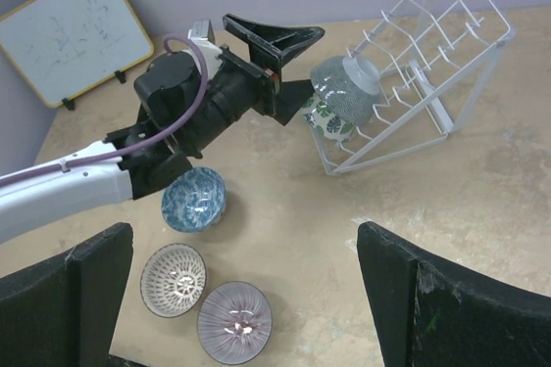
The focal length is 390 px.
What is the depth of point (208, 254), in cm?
65.7
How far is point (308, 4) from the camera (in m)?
0.760
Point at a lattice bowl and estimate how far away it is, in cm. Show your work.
Location: (174, 279)
Opposite edges: (158, 315), (188, 246)
Size in pixels = √((188 - 158)² + (315 - 246)²) = 75 px
True size ≈ 11.3 cm
Depth = focal length × true size / size in pixels = 390 × 11.3 / 75 = 58.8 cm
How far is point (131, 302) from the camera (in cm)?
66.9
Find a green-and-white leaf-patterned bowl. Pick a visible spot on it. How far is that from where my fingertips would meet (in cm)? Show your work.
Where the fingertips would meet: pixel (244, 230), depth ≈ 15.0 cm
Green-and-white leaf-patterned bowl: pixel (322, 117), depth ≈ 54.8 cm
Forward = object depth - fingertip depth = 54.8 - 15.0 = 39.8 cm
Right of the fingertips ≈ 10.8 cm
Down from the fingertips ≈ -11.7 cm
Straight-line distance = √(forward² + right² + down²) = √(39.8² + 10.8² + (-11.7)²) = 42.9 cm
